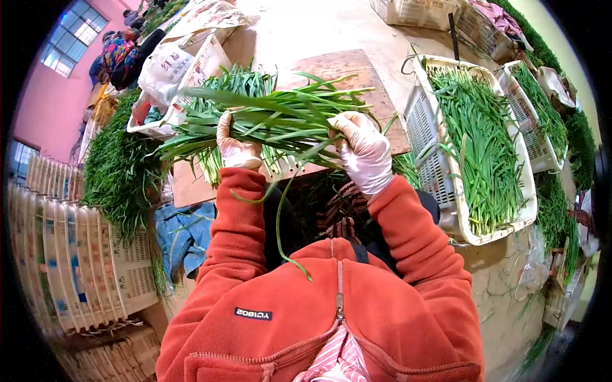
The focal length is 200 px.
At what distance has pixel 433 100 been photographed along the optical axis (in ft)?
1.546

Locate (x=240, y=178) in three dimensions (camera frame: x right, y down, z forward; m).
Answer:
(-0.109, -0.025, 0.301)

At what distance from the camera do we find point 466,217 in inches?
16.09

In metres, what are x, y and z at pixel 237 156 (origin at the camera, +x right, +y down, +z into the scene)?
(-0.120, -0.062, 0.310)

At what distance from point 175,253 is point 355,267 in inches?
41.55

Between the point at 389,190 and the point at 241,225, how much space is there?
0.777 feet

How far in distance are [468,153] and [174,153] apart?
780mm

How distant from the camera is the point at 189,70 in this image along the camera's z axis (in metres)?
0.682

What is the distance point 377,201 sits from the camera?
0.263 metres

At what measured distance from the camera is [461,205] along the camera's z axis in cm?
41.8

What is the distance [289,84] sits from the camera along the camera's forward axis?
1.842 feet

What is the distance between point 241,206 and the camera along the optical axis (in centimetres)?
31.0

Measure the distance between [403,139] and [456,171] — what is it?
7.25 inches

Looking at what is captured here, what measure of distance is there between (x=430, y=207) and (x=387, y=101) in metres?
0.341

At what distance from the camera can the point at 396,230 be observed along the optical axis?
265 millimetres

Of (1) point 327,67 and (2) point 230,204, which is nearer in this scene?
(2) point 230,204

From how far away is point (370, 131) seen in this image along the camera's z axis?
0.794 feet

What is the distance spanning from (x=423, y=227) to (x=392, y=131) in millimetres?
327

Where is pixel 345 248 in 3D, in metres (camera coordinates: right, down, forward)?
(0.076, 0.114, 0.391)
